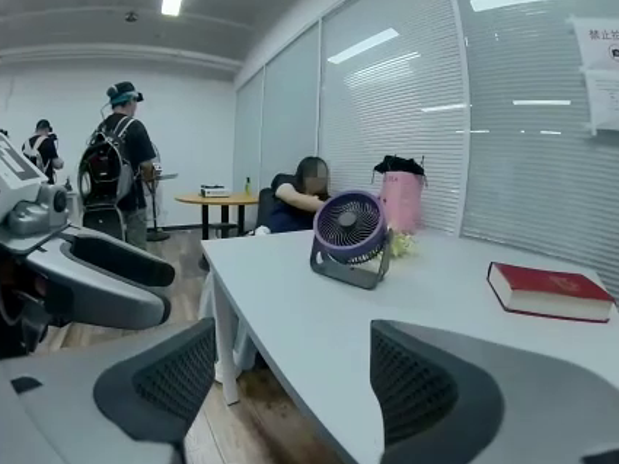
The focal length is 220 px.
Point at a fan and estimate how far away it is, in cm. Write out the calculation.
Position in the image: (350, 232)
Opposite edges: (315, 235), (389, 242)
Apparent span = √((389 - 315)² + (242 - 235)²) = 74 px
True span ≈ 15.4 cm
Distance = focal length · true span / apparent span = 220 · 15.4 / 74 = 45.8 cm
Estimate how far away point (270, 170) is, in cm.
253.0
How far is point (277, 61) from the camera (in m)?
2.250
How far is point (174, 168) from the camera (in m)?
3.385
